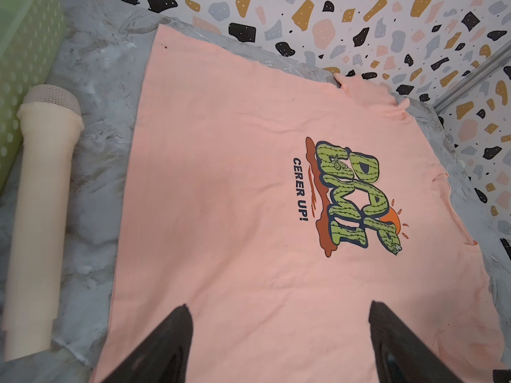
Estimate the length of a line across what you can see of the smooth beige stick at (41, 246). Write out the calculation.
True span ≈ 22.5 cm
Endpoints: (34, 353), (53, 86)
Apparent span = √((53 − 34)² + (353 − 86)²) = 268 px
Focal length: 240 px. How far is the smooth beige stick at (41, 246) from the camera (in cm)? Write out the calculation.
Depth = focal length × true span ÷ apparent span = 240 × 22.5 ÷ 268 = 20.1 cm
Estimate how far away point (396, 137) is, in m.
0.567
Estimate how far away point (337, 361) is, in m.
0.288
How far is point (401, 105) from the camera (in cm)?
60.4
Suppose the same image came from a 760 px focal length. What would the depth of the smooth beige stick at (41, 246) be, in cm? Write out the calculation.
Depth = focal length × true span ÷ apparent span = 760 × 22.5 ÷ 268 = 63.8 cm
